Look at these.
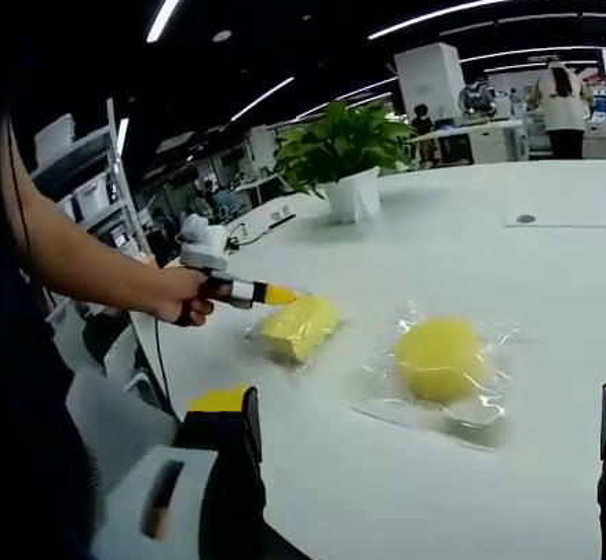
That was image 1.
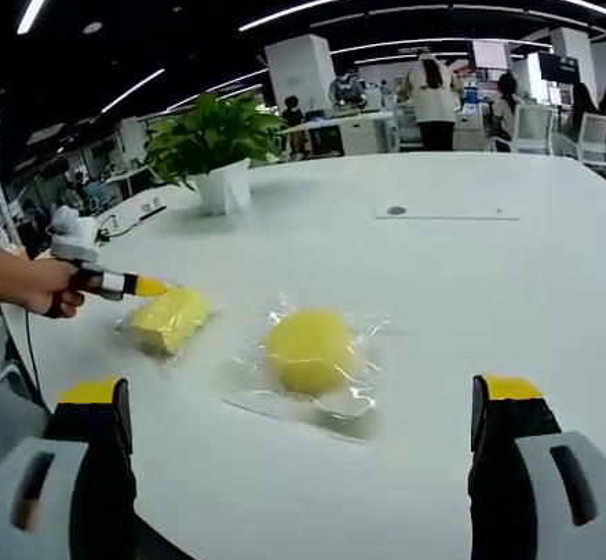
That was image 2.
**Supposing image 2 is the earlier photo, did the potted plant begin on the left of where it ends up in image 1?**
Yes

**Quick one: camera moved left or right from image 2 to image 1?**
Left

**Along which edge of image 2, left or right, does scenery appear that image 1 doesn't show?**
Right

